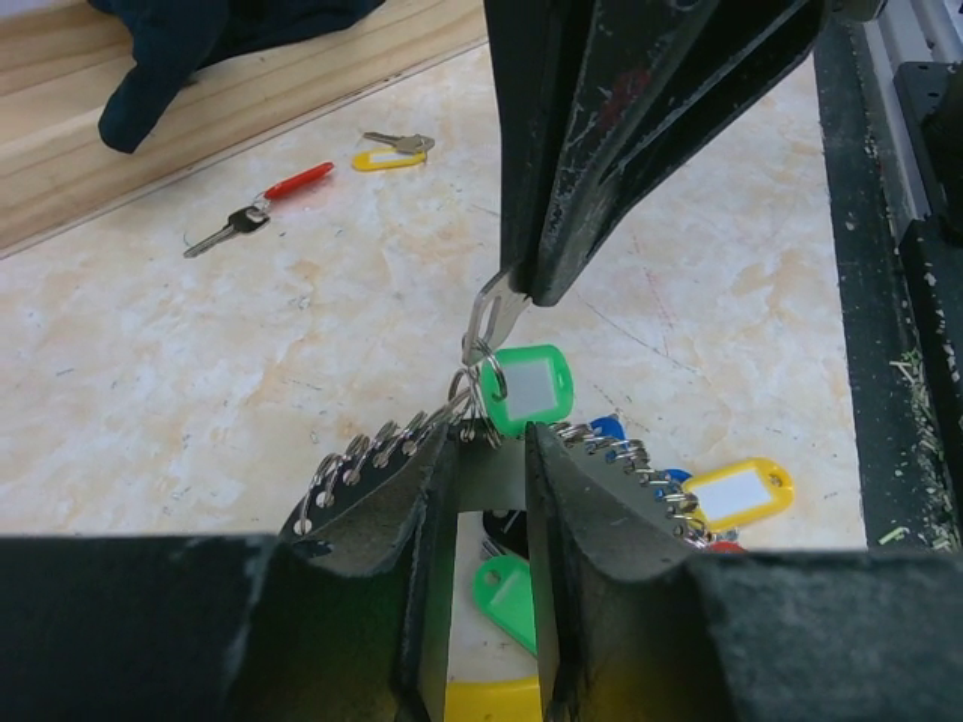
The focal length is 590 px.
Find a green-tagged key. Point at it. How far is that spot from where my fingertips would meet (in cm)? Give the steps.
Where the fingertips would meet: at (492, 437), depth ≈ 14.9 cm
Green-tagged key: at (519, 388), depth ≈ 15.1 cm
Forward = object depth - fingertip depth = 15.1 - 14.9 = 0.2 cm
Right of the fingertips ≈ 0.7 cm
Down from the fingertips ≈ -1.2 cm
Total distance = √(forward² + right² + down²) = √(0.2² + 0.7² + (-1.2)²) = 1.4 cm
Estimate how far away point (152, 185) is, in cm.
38.1
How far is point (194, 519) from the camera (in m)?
0.233
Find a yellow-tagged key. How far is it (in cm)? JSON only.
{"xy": [388, 155], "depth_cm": 39.4}
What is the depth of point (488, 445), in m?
0.154
